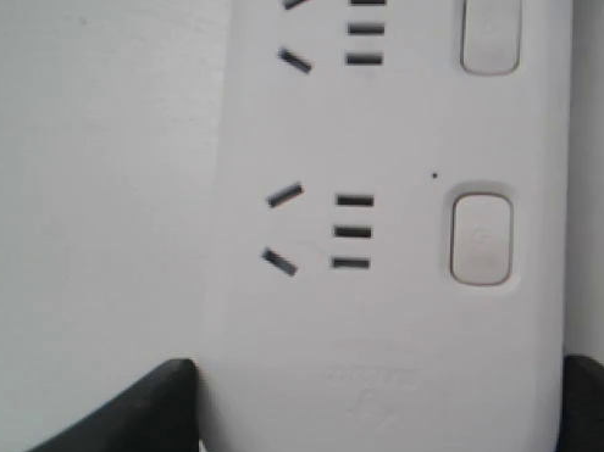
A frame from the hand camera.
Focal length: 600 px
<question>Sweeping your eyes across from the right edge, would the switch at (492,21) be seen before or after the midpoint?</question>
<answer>Before</answer>
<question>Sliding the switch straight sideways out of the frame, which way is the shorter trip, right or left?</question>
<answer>Right</answer>
